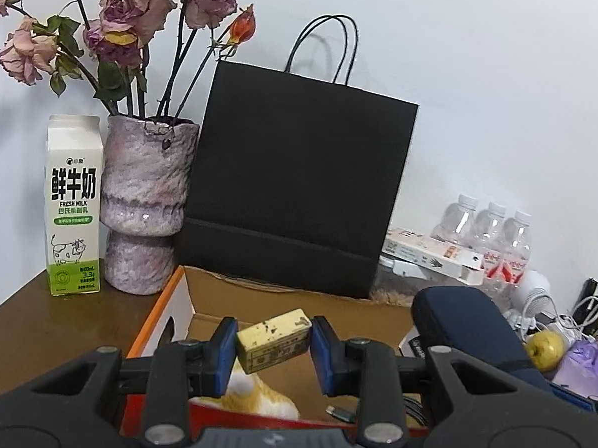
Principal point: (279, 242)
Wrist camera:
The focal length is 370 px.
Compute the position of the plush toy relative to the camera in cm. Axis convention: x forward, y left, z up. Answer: 27.6, 1.2, -12.8
